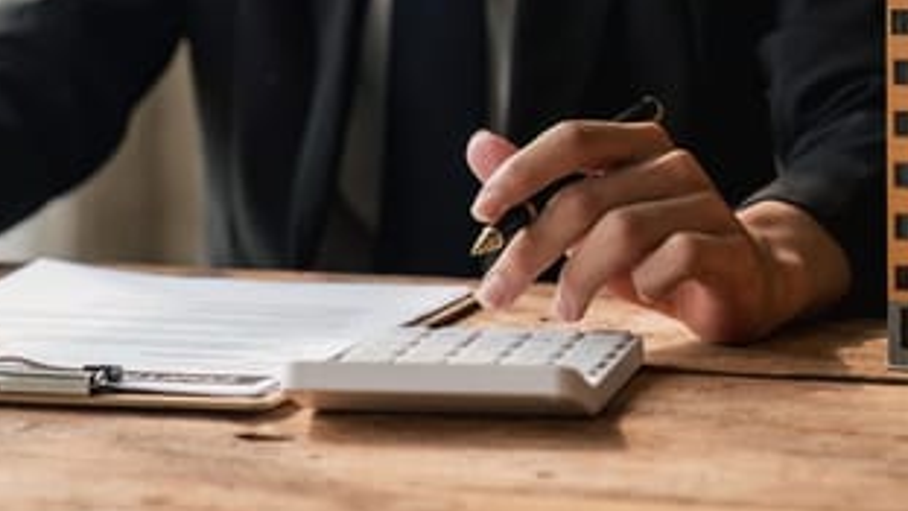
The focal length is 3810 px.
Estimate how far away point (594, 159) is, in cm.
156.2
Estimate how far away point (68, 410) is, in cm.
145.9
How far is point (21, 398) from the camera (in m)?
1.47
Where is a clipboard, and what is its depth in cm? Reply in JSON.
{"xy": [112, 331], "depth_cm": 160.2}
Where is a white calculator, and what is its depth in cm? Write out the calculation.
Position in the image: (471, 372)
Edge pixels: (284, 381), (643, 360)
Size in pixels = √((643 − 284)² + (381 − 360)²) = 360 px
Actual size ≈ 13.4 cm
Depth = focal length × actual size / size in pixels = 3810 × 13.4 / 360 = 141.8 cm
